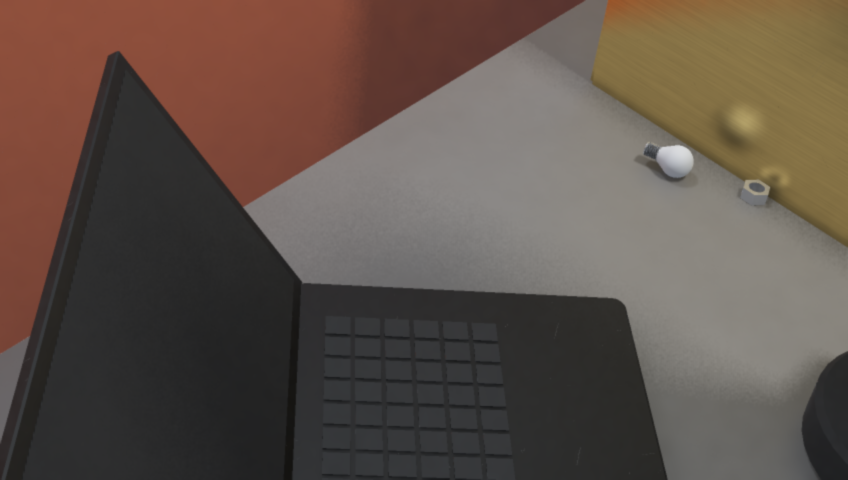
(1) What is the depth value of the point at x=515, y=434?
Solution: 29.8 inches
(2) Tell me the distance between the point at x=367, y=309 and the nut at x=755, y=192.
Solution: 13.3 inches
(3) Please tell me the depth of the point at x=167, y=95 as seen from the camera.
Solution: 44.1 inches
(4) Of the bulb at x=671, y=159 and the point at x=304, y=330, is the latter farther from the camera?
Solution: No
